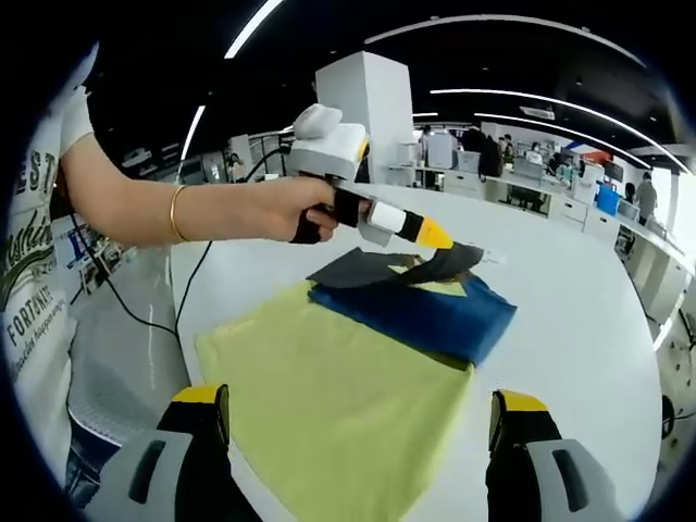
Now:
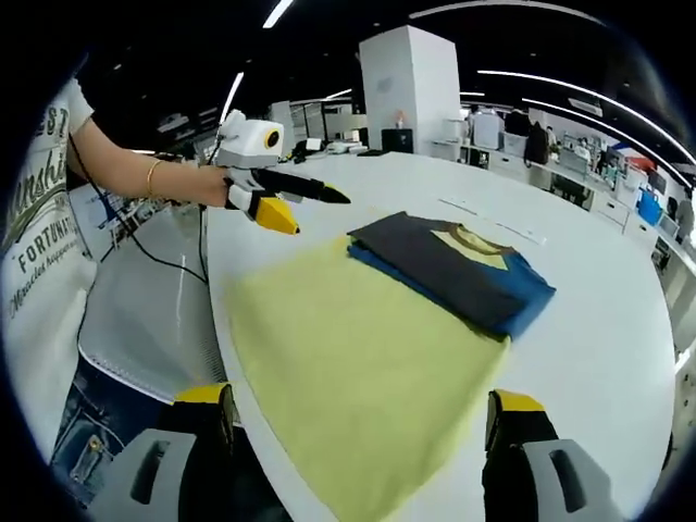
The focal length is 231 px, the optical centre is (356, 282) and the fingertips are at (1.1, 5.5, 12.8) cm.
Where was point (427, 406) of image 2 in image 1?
[400, 438]
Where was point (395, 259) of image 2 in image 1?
[354, 300]
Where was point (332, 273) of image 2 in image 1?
[294, 321]
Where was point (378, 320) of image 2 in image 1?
[343, 363]
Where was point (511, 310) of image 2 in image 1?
[473, 336]
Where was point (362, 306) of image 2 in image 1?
[326, 351]
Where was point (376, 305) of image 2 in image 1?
[340, 349]
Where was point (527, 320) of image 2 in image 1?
[490, 343]
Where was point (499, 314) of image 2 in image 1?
[461, 342]
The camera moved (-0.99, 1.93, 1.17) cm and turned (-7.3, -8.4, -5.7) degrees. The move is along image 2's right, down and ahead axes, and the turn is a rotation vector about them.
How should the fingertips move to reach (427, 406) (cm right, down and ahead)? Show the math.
Match in image 1: (400, 438)
Lens distortion: too large to triangulate
Estimated depth: about 17.7 cm
Right of the camera: about 6.3 cm
Down from the camera: about 11.0 cm
Offset = (right, down, depth) - fingertips = (6.3, 11.0, 17.7) - (1.1, 5.5, 12.8) = (5.2, 5.5, 4.9) cm
If I closed now, would that point be between the fingertips? no
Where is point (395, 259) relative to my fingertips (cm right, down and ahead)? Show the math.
Match in image 1: (354, 300)
Lens distortion: small
Corrected for the turn = (354, 300) rotated by (7.3, 8.4, 5.7) degrees = (388, 272)
Shift in y = 272 - 259 = 13 px
Pixels from centre = 272 - 282 = -10 px
Depth = (focal length * move down - pixels from centre * move ahead) / shift = (231 * 1.93 - (-10) * 1.17) / 13 = (445.83 - (-11.7)) / 13 = 457.53 / 13 = 35.2 cm
Right of the camera = (x - centre x) * depth / focal length = (395 - 356) * 35.2 / 231 = 5.9 cm
Down from the camera = (y - centre y) * depth / focal length = (259 - 282) * 35.2 / 231 = -3.5 cm
Offset = (right, down, depth) - fingertips = (5.9, -3.5, 35.2) - (1.1, 5.5, 12.8) = (4.8, -9.0, 22.4) cm
If I closed now, would that point be between the fingertips? no
